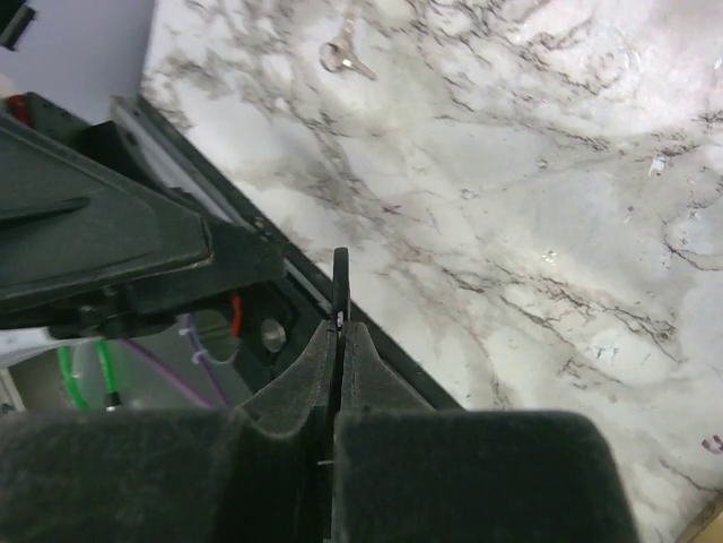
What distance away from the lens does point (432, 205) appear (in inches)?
11.04

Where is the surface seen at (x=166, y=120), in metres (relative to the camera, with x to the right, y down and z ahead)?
(-0.213, -0.165, 0.472)

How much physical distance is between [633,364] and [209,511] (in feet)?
0.784

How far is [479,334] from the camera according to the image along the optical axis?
10.68 inches

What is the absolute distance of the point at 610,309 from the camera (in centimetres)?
22.3

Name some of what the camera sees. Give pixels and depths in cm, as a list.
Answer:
- small silver key (345, 59): 30.9 cm

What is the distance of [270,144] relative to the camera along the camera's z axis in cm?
36.9

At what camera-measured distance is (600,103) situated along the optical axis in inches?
8.43

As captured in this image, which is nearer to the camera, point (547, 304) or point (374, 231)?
point (547, 304)

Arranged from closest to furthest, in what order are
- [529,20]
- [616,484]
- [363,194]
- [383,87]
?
[616,484] → [529,20] → [383,87] → [363,194]

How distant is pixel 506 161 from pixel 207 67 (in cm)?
30.9

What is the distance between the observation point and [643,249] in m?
0.211

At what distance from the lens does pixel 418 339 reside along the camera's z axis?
11.83 inches

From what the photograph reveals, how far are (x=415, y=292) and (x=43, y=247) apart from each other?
0.705ft

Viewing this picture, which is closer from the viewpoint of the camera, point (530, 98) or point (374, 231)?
point (530, 98)

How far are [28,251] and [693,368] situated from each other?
265mm

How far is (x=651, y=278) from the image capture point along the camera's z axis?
0.210 meters

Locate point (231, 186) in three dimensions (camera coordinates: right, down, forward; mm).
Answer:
(-125, -83, 414)
